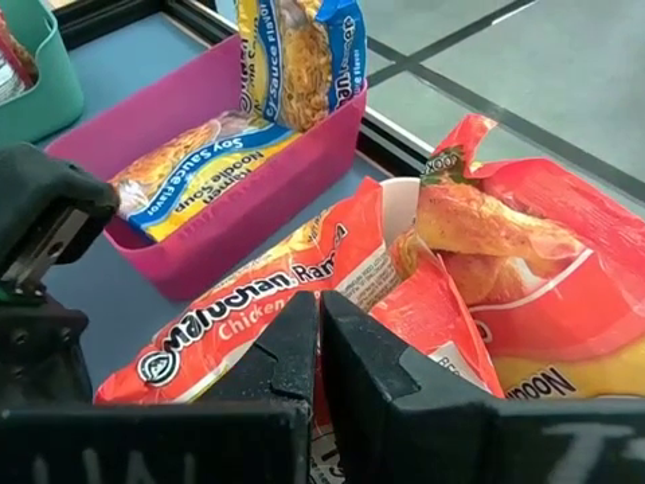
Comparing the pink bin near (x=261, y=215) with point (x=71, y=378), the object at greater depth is the pink bin near (x=261, y=215).
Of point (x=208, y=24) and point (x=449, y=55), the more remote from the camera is point (x=449, y=55).
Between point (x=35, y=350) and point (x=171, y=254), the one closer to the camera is point (x=35, y=350).
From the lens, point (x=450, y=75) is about 71.4 inches away.
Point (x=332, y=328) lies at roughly 3.5 inches from the camera.
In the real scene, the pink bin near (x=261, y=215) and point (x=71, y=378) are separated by 5.8 inches, point to point.
